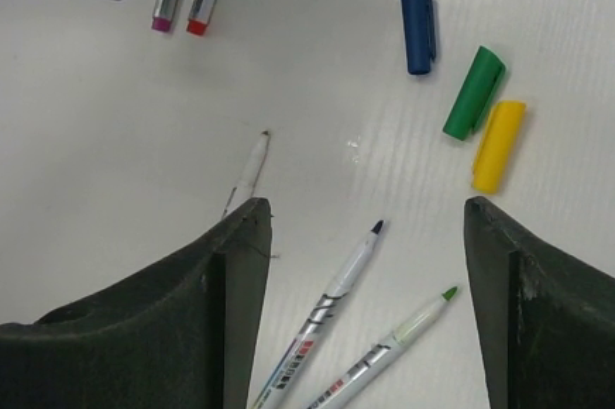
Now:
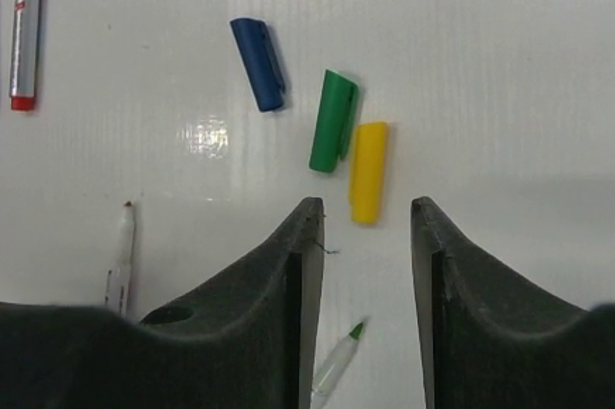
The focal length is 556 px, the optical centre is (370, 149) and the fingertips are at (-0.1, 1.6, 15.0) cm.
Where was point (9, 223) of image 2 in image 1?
[155, 129]
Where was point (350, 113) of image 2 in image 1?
[493, 90]
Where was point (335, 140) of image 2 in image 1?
[472, 111]
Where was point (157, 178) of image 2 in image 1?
[297, 114]
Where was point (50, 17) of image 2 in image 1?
out of view
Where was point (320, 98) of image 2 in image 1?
[468, 71]
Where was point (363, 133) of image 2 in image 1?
[501, 109]
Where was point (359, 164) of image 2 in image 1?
[490, 138]
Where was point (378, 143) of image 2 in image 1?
[514, 121]
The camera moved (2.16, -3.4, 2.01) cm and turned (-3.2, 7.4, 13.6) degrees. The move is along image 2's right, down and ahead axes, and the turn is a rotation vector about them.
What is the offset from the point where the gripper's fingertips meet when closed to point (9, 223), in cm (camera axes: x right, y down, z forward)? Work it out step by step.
Match in image 1: (155, 129)
Lens distortion: small
Without the rotation = (155, 129) rotated by (3.2, -7.4, -13.6) degrees = (66, 159)
Disparity in y = 159 − 223 = -64 px
Pixels from centre = 159 − 149 = 10 px
Depth = (focal length × move down − pixels from centre × move ahead) ÷ disparity = (556 × (-3.4) − 10 × 2.01) ÷ (-64) = (-1890.4 − 20.1) ÷ (-64) = -1910.5 ÷ (-64) = 29.9 cm
Right of the camera ≈ -19.7 cm
Down from the camera ≈ 4.0 cm
From the fingertips = (right, down, depth) − fingertips = (-19.7, 4.0, 29.9) − (-0.1, 1.6, 15.0) = (-19.6, 2.4, 14.9) cm
Between the fingers? no
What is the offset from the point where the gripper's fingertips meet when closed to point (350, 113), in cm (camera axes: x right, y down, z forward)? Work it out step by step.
Match in image 1: (493, 90)
Lens distortion: small
Without the rotation = (493, 90) rotated by (3.2, -7.4, -13.6) degrees = (400, 41)
Disparity in y = 41 − 113 = -72 px
Pixels from centre = 41 − 149 = -108 px
Depth = (focal length × move down − pixels from centre × move ahead) ÷ disparity = (556 × (-3.4) − (-108) × 2.01) ÷ (-72) = (-1890.4 − (-217.08)) ÷ (-72) = -1673.32 ÷ (-72) = 23.2 cm
Right of the camera = (x − centre x) × depth ÷ focal length = (350 − 370) × 23.2 ÷ 556 = -0.8 cm
Down from the camera = (y − centre y) × depth ÷ focal length = (113 − 149) × 23.2 ÷ 556 = -1.5 cm
From the fingertips = (right, down, depth) − fingertips = (-0.8, -1.5, 23.2) − (-0.1, 1.6, 15.0) = (-0.7, -3.1, 8.2) cm
Between the fingers? no
